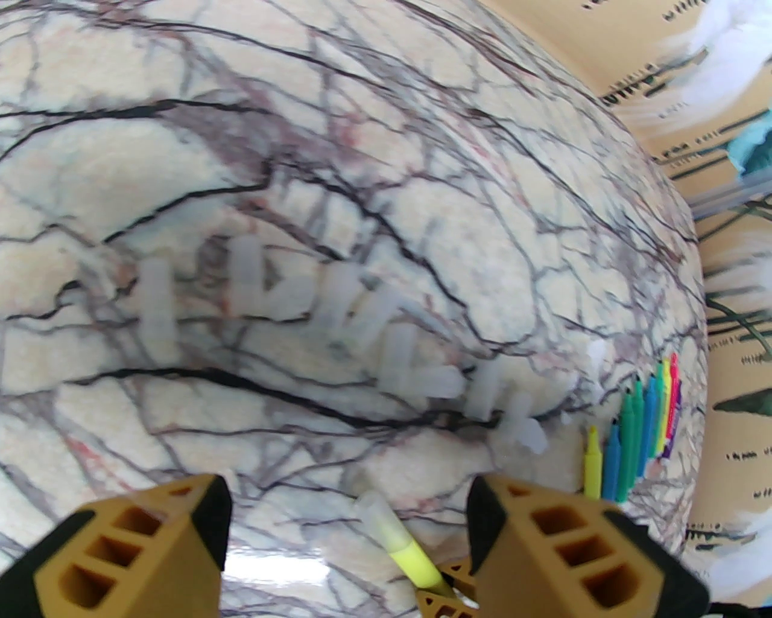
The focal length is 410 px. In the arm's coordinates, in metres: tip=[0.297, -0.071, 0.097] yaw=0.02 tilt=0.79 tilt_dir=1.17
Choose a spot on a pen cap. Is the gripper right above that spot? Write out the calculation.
Pen cap: pixel (382, 522)
Spot straight below the gripper: (253, 439)
Gap right in the picture ~ 0.062 m
Gap up in the picture ~ -0.047 m
Picture right, in the arm's axes = (cos(yaw), sin(yaw)) = (cos(0.02), sin(0.02)) = (1.000, 0.020)
Picture up, in the arm's axes = (-sin(yaw), cos(yaw)) = (-0.020, 1.000)
Move = gap right * picture right + gap up * picture up = 0.062 * (1.000, 0.020) + (-0.047) * (-0.020, 1.000) = (0.063, -0.046) m
Goal = tip + move = (0.297, -0.071) + (0.063, -0.046) = (0.360, -0.117) m
Distance to move = sqrt(0.063**2 + (-0.046)**2) = 0.078 m
Lined up (within 0.02 m)? 0.078 >= 0.02, so no
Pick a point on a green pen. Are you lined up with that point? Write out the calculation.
Green pen: pixel (628, 415)
Spot straight below the gripper: (253, 439)
Gap right in the picture ~ 0.338 m
Gap up in the picture ~ -0.021 m, ignoring height (the point only appears above the landing spot because of the viewpoint)
Picture right, in the arm's axes = (cos(yaw), sin(yaw)) = (cos(0.02), sin(0.02)) = (1.000, 0.020)
Picture up, in the arm's axes = (-sin(yaw), cos(yaw)) = (-0.020, 1.000)
Move = gap right * picture right + gap up * picture up = 0.338 * (1.000, 0.020) + (-0.021) * (-0.020, 1.000) = (0.338, -0.014) m
Goal = tip + move = (0.297, -0.071) + (0.338, -0.014) = (0.635, -0.085) m
Distance to move = sqrt(0.338**2 + (-0.014)**2) = 0.338 m
Lined up (within 0.02 m)? 0.338 >= 0.02, so no
